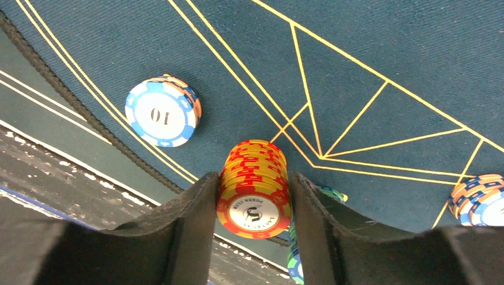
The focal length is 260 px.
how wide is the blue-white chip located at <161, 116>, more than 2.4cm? Yes.
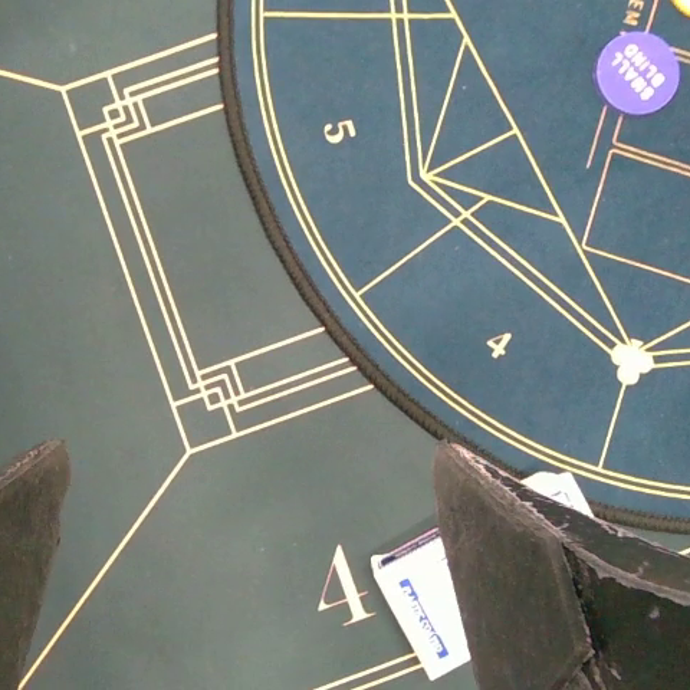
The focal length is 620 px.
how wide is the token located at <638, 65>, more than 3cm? Yes.
